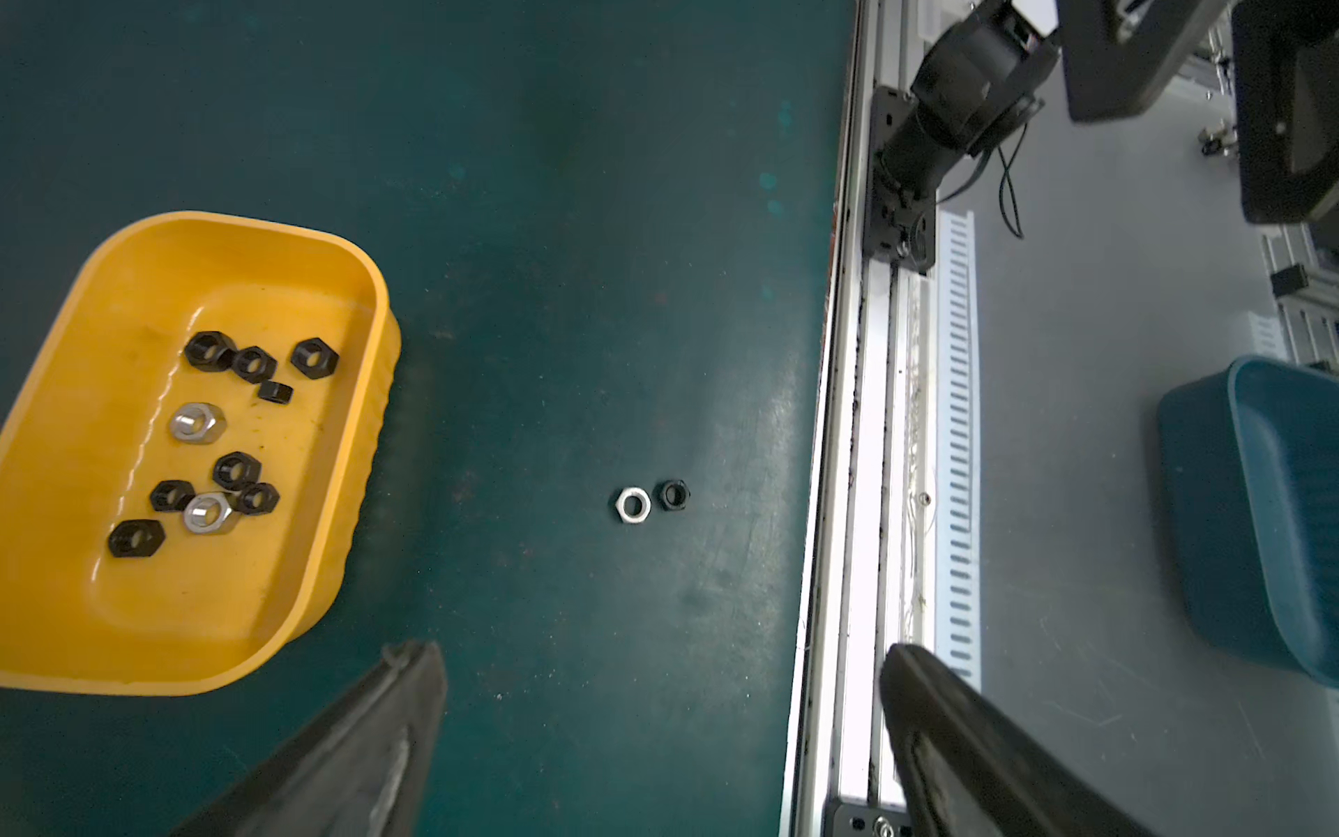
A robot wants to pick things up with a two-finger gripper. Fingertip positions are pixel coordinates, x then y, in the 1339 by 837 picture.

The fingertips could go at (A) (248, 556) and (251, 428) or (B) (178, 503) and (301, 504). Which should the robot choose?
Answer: A

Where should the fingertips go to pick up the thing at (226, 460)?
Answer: [[213, 553], [257, 437]]

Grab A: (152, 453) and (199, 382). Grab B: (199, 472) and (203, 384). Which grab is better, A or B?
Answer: B

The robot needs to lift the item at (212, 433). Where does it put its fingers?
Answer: [[183, 463], [226, 391]]

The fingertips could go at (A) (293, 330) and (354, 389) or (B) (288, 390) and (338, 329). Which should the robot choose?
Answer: A

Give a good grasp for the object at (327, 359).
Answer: [[289, 345], [351, 377]]

